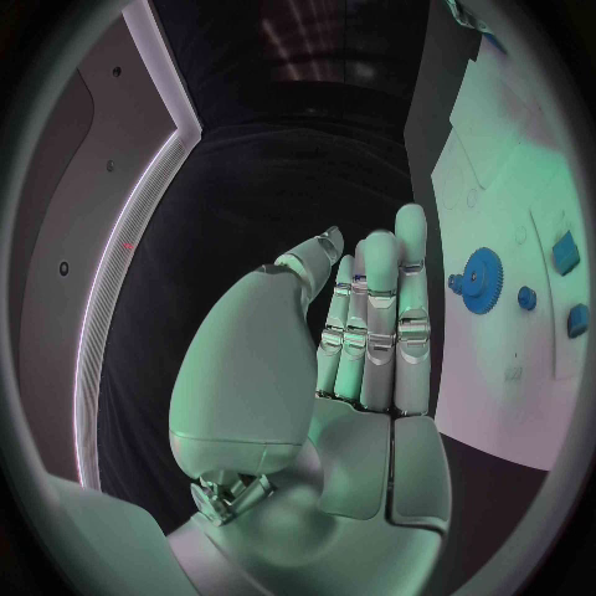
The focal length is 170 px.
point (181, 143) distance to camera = 91.0 centimeters
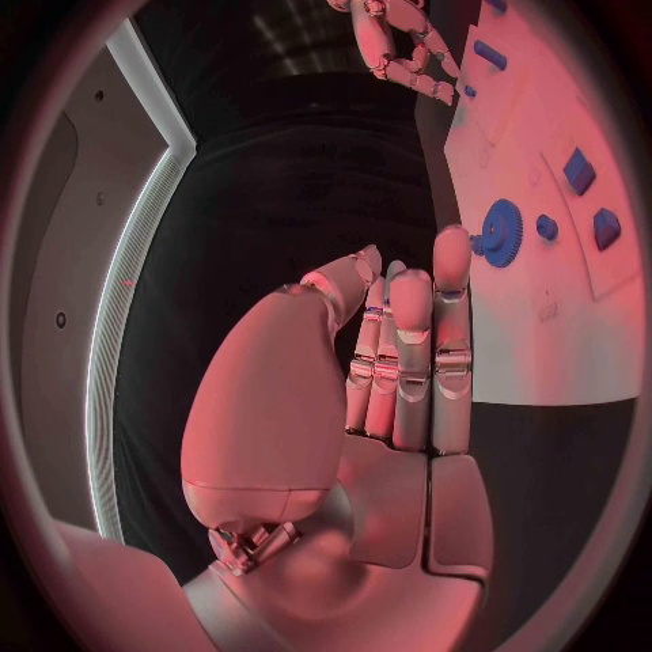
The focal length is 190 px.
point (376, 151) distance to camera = 72.2 centimeters
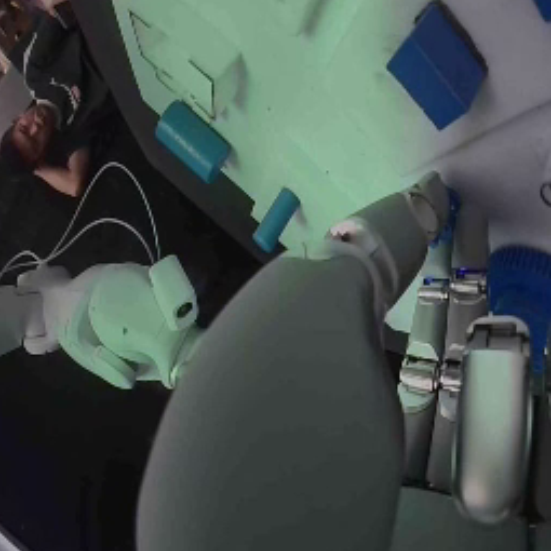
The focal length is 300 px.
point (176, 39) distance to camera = 13.9 centimeters
